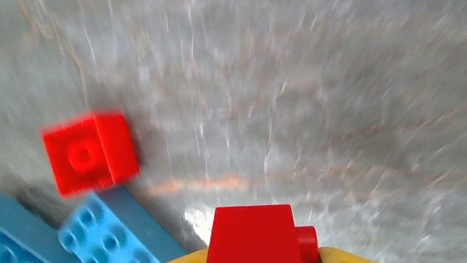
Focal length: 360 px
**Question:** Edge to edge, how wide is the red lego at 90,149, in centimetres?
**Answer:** To fit around the red lego at 90,149, the fingers should spread 3.8 centimetres.

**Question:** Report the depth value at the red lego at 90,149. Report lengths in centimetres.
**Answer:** Looking through the camera, the red lego at 90,149 is about 15.8 centimetres away.

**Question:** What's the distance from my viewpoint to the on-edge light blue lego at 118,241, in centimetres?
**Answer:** From the lens, the on-edge light blue lego at 118,241 is about 15.7 centimetres away.

